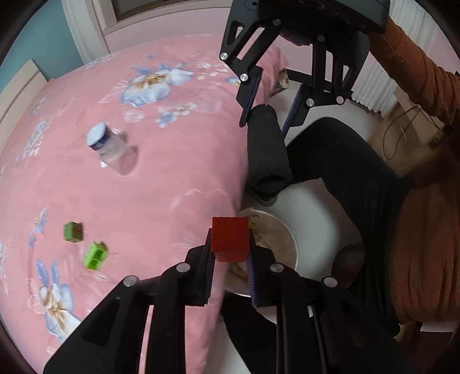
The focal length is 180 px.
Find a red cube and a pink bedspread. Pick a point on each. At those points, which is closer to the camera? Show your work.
Red cube: pixel (230, 242), depth ≈ 8.9 cm
Pink bedspread: pixel (161, 178), depth ≈ 23.1 cm
Depths: 8.9 < 23.1
Answer: red cube
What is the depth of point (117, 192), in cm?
24.1
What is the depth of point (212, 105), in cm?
28.7
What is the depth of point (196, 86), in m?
0.34
